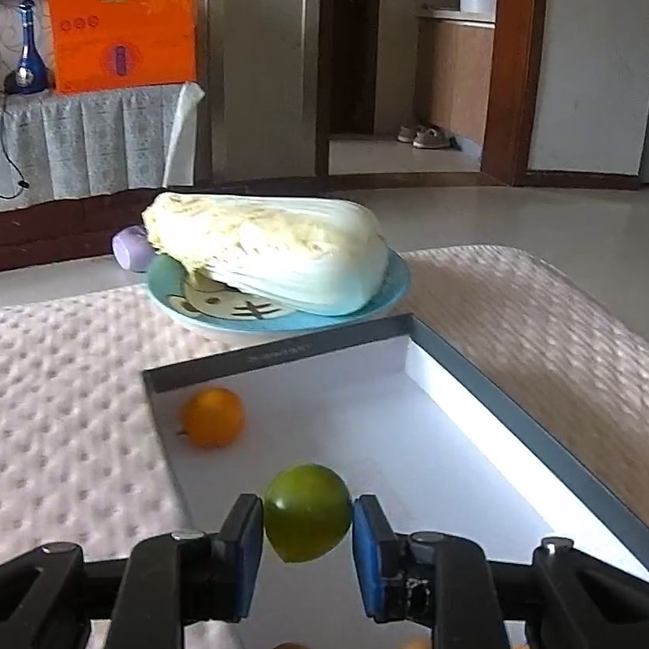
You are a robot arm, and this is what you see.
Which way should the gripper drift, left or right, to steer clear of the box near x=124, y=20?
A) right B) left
A) right
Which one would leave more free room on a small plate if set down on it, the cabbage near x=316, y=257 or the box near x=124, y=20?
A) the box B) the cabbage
B) the cabbage
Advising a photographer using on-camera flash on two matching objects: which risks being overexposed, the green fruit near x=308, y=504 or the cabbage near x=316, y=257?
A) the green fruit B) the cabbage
A) the green fruit
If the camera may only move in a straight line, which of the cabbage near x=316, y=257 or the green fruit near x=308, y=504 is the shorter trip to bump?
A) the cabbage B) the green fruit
B) the green fruit
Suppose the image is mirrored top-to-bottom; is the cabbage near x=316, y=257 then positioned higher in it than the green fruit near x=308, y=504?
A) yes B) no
B) no
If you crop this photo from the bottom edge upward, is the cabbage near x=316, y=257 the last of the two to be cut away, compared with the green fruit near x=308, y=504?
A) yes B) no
A) yes
